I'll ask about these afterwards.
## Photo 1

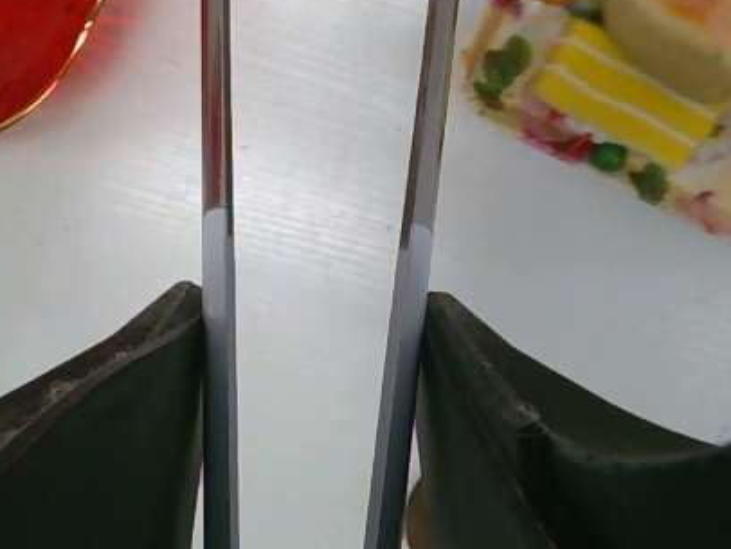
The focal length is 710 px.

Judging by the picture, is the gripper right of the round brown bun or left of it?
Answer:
left
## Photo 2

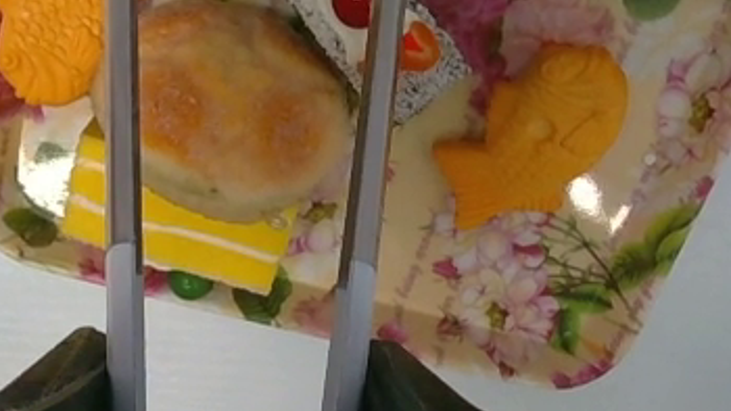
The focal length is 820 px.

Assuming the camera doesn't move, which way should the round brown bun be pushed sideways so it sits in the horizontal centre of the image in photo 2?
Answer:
right
